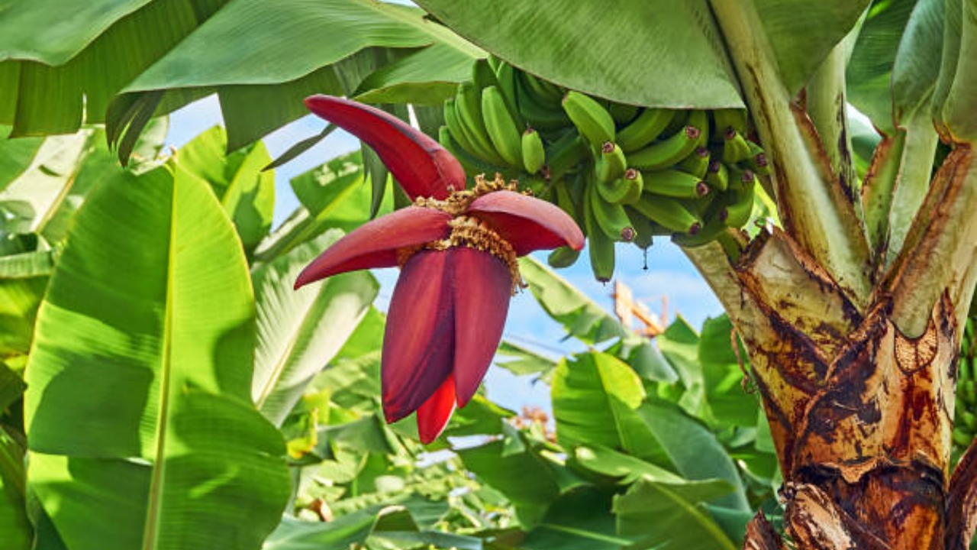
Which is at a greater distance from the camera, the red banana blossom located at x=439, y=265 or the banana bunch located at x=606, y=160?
The banana bunch

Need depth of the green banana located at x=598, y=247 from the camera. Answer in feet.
7.0 feet

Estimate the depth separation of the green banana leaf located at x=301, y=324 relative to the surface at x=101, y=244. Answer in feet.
3.1 feet

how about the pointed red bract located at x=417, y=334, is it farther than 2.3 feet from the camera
Yes

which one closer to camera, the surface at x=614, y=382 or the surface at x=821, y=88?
The surface at x=821, y=88

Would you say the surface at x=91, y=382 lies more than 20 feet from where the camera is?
No

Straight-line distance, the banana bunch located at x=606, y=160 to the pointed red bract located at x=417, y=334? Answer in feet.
1.9 feet

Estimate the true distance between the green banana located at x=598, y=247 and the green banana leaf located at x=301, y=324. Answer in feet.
5.5 feet

